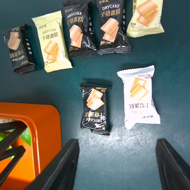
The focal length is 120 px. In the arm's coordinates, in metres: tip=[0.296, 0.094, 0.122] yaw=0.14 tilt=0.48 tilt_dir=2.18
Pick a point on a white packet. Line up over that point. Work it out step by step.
White packet: at (140, 97)
Spot straight below the gripper: (127, 110)
Gap right in the picture ≈ 0.020 m
Gap up in the picture ≈ 0.020 m
Picture right, in the arm's axes = (cos(yaw), sin(yaw)) = (cos(0.14), sin(0.14)) = (0.990, 0.140)
Picture up, in the arm's axes = (-sin(yaw), cos(yaw)) = (-0.140, 0.990)
Move = gap right · picture right + gap up · picture up = 0.020 · (0.990, 0.140) + 0.020 · (-0.140, 0.990) = (0.017, 0.023) m
Target = tip + move = (0.296, 0.094) + (0.017, 0.023) = (0.313, 0.117) m
Length of the move = √(0.017² + 0.023²) = 0.029 m
Lined up before moving (within 0.02 m)? 0.029 ≥ 0.02, so no
